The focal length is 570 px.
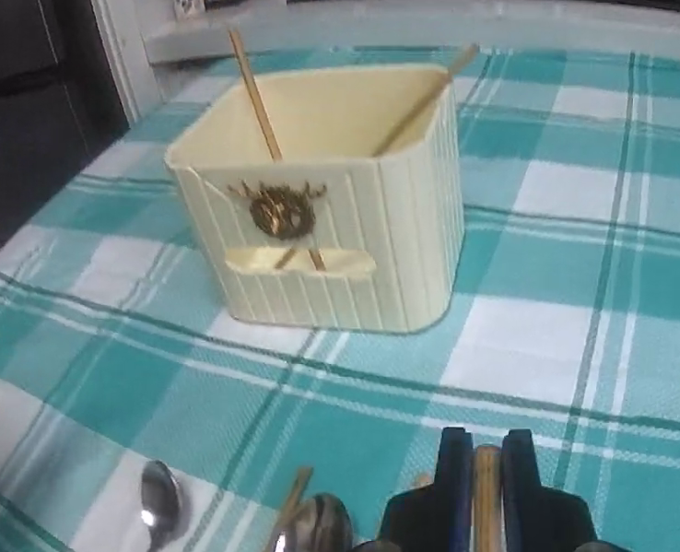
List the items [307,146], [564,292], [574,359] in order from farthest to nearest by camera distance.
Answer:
[307,146]
[564,292]
[574,359]

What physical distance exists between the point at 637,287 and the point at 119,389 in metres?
0.35

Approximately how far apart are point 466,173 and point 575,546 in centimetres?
41.8

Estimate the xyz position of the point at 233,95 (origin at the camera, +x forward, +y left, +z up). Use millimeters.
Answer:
(378, 79, 124)

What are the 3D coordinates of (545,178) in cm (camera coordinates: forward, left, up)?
(43.6, -16.6, 8.1)

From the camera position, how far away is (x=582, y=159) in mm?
445

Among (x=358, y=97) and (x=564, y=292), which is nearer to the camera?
(x=564, y=292)

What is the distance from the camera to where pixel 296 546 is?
23.5cm

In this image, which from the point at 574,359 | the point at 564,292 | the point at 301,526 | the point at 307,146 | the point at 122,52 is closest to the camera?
the point at 301,526

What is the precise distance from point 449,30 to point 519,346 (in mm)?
496

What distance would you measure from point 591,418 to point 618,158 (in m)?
0.27

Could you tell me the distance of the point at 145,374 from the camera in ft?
1.20

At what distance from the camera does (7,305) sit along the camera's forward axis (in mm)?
472

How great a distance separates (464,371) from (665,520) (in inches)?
5.46

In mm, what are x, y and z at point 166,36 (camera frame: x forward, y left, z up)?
(856, 308, 389)

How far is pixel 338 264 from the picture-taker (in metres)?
0.32

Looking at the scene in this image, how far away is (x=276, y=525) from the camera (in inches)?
10.41

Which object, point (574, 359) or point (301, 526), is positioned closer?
point (301, 526)

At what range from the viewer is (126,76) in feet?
2.88

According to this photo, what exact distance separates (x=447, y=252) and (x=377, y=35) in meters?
0.48

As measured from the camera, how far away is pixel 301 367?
0.34 meters

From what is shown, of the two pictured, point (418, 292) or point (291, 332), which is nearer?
point (418, 292)

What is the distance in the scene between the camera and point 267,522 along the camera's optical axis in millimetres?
269
